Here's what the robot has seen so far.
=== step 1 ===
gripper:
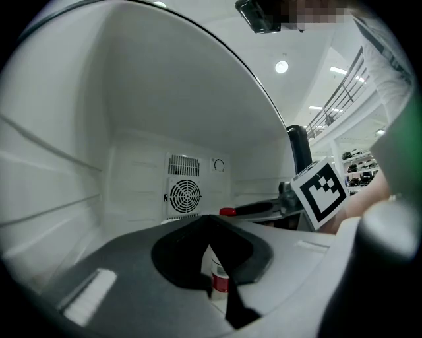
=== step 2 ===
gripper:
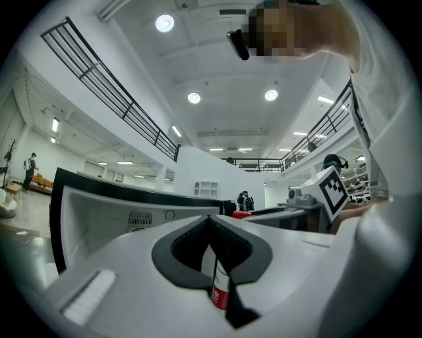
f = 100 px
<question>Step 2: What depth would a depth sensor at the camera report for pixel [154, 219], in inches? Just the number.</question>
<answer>13.3</answer>
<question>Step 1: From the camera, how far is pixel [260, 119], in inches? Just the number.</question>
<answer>6.5</answer>
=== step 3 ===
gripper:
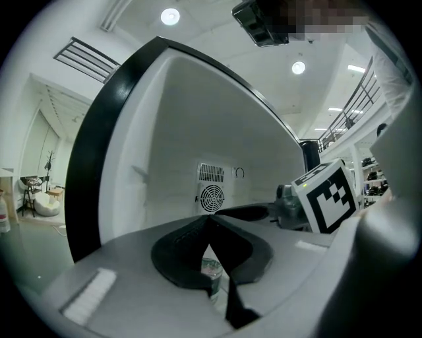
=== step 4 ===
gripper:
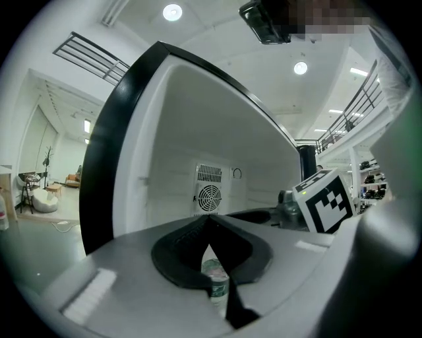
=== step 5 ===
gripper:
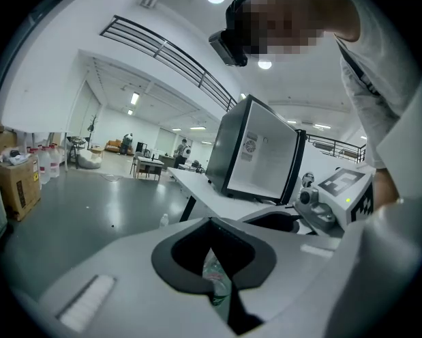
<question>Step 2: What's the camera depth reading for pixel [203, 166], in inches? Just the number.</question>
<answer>177.8</answer>
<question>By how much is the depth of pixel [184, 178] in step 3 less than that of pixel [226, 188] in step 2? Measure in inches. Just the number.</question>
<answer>146.8</answer>
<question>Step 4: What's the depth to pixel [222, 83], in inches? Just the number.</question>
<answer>3.6</answer>
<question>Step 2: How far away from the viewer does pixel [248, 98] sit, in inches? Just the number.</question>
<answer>166.7</answer>
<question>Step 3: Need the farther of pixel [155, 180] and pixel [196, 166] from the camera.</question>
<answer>pixel [196, 166]</answer>
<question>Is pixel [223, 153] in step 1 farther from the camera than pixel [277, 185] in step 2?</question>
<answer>nope</answer>
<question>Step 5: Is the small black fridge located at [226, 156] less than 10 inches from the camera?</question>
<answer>nope</answer>
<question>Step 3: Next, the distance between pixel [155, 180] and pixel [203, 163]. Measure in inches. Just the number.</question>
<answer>5.6</answer>
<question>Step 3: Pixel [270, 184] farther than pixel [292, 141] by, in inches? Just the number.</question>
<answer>4.4</answer>
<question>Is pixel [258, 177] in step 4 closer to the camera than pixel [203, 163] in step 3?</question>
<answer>nope</answer>
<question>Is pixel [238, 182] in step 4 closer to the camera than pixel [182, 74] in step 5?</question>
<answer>yep</answer>
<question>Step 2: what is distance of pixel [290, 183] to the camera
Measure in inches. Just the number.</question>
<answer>215.1</answer>
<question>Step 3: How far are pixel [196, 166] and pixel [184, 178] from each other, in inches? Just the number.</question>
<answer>2.0</answer>
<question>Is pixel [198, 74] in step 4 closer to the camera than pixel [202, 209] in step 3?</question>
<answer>yep</answer>
